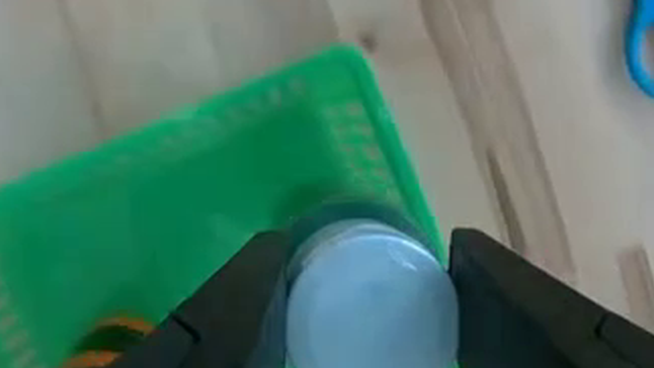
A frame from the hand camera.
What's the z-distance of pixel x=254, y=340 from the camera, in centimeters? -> 7.2 cm
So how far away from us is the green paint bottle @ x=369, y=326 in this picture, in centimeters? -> 9.7 cm
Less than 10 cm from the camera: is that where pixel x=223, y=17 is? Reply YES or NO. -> NO
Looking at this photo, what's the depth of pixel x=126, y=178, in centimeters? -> 23.5 cm
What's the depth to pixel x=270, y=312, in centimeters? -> 8.2 cm
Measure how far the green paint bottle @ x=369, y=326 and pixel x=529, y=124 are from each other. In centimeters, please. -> 17.4 cm
